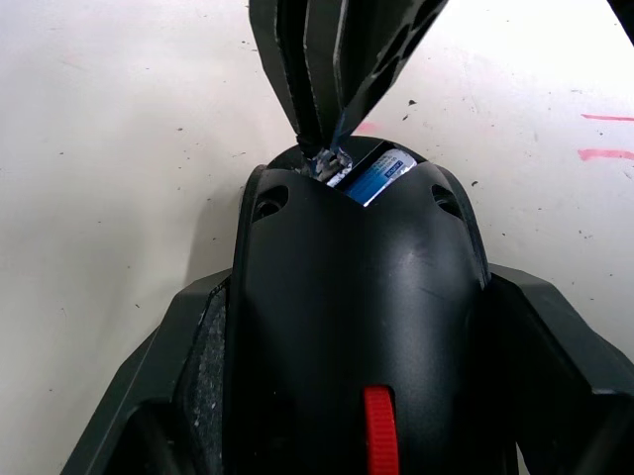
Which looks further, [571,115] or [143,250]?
[571,115]

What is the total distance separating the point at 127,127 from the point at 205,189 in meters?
0.04

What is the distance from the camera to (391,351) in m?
0.07

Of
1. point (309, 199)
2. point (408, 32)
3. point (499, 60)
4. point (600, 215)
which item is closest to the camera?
point (408, 32)

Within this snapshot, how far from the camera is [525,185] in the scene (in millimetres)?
129

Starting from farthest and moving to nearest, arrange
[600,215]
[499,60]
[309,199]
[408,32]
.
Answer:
[499,60]
[600,215]
[309,199]
[408,32]

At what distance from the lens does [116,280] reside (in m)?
0.10

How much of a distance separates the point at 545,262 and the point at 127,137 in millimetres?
138

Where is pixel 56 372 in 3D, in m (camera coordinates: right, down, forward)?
(-0.062, 0.031, 0.091)

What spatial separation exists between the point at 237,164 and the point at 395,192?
0.185ft

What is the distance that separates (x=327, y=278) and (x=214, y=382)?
0.095 ft

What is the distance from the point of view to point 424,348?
0.07 m

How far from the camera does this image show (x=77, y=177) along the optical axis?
4.80 inches

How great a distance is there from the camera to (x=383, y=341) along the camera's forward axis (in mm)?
75

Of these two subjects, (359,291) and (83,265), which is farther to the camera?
(83,265)

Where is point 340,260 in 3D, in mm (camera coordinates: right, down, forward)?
(4, 5, 83)

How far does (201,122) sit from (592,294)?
132 mm

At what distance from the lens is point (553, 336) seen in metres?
0.06

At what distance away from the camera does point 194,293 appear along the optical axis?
0.08m

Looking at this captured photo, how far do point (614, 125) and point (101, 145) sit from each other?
186 mm

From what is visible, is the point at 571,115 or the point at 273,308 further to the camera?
the point at 571,115

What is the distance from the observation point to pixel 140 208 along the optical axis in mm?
117

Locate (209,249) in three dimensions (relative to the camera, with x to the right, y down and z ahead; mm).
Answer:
(-31, 3, 110)
